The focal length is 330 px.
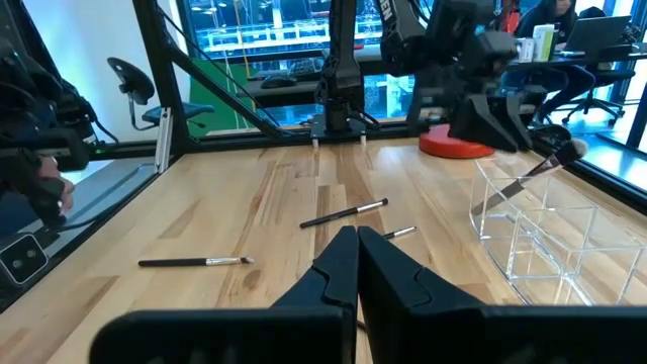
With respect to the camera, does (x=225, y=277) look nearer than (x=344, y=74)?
Yes

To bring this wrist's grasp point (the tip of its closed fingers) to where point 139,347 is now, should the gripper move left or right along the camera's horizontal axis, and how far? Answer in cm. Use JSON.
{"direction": "left", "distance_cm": 3.1}

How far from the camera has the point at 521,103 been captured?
0.408m

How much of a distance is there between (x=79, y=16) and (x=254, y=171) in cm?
285.3

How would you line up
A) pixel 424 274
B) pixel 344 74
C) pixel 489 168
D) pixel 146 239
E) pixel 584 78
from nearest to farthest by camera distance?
pixel 424 274 < pixel 146 239 < pixel 489 168 < pixel 344 74 < pixel 584 78

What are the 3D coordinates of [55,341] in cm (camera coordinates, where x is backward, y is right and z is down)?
(-28.9, -24.3, 14.1)

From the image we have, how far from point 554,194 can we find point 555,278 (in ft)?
0.637

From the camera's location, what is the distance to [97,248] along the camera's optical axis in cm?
41.8

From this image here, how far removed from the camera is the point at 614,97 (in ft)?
10.610

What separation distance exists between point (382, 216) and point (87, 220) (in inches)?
16.91

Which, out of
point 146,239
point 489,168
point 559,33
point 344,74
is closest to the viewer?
point 146,239

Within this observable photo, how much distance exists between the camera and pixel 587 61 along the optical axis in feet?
6.864

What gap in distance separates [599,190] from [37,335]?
68.3cm

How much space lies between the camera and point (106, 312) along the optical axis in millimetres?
315

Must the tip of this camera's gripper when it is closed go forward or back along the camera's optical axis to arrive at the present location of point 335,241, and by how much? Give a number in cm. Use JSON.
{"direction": "back", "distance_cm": 1.8}

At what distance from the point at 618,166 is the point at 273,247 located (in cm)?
294.3

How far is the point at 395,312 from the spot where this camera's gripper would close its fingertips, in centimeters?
4.4

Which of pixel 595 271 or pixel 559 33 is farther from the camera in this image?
pixel 559 33

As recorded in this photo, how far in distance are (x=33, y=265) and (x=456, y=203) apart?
0.526 meters

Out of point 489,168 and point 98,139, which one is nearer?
point 489,168

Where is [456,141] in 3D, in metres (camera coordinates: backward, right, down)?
(-0.618, 0.241, -0.078)

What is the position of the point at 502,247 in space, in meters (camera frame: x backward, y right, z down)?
(-0.368, 0.197, 0.073)

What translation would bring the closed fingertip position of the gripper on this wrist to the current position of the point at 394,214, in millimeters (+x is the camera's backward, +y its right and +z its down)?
(-338, 80, 26)

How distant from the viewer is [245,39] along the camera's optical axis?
3462 millimetres

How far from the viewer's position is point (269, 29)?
3473 millimetres

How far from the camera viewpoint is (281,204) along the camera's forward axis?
0.494m

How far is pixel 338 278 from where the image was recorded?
0.069m
